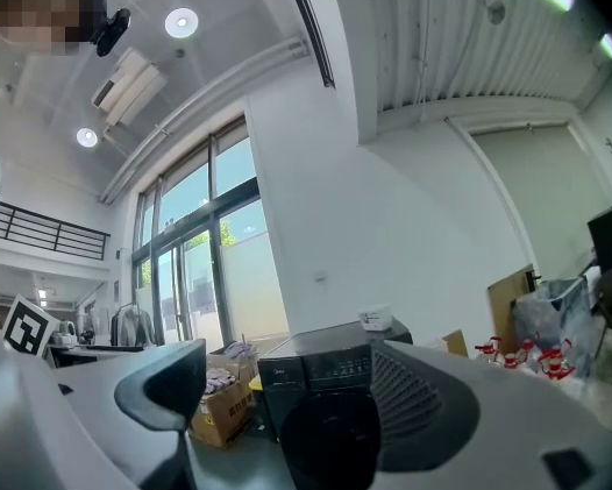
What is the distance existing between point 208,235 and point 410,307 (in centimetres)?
261.0

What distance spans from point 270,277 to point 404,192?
1.617m

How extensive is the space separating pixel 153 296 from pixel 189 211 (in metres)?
1.778

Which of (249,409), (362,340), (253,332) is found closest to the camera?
(362,340)

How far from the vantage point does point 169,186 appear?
3273 millimetres

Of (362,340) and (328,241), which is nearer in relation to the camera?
(362,340)

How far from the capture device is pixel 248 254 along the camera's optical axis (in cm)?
214.5

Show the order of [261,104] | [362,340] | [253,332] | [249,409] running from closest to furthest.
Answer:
1. [362,340]
2. [249,409]
3. [253,332]
4. [261,104]

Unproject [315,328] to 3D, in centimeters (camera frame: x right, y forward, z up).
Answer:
(9.4, 138.6, -70.5)

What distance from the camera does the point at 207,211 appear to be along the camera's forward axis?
243.8cm

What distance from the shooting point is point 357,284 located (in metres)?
1.392

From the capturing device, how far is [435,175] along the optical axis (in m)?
1.422

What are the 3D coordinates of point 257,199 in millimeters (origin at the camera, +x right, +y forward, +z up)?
(-654, 2330, 633)

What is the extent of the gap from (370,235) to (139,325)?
11.994 feet

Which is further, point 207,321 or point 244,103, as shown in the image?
point 244,103

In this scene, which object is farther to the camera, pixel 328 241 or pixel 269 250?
pixel 269 250

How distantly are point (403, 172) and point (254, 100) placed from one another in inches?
103.28

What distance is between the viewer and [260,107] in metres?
2.326

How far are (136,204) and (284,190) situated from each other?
4.774 meters

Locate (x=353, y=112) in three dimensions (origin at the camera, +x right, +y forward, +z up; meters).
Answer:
(0.453, 1.419, 1.217)

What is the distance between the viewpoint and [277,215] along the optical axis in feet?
5.742

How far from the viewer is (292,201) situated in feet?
5.700

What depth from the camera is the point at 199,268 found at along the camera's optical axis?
2345 mm
